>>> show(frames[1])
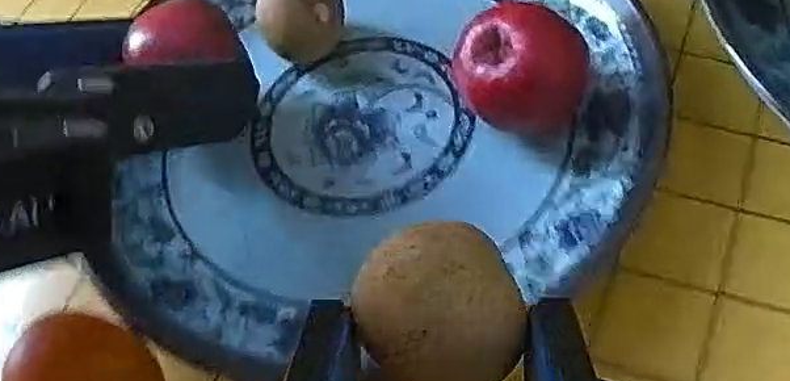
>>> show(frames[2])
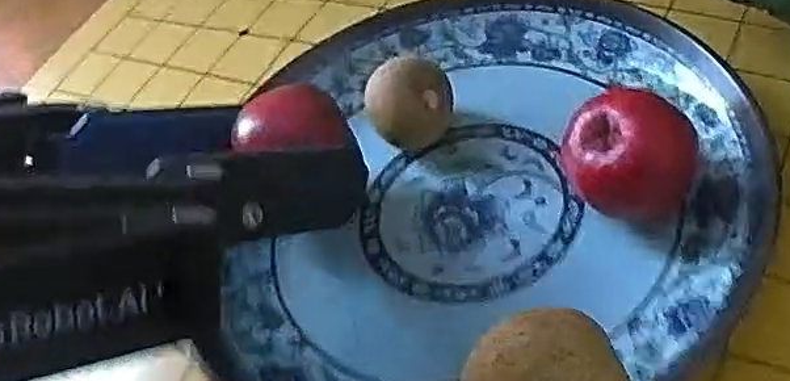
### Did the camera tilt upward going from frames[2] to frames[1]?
no

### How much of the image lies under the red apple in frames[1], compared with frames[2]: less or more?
more

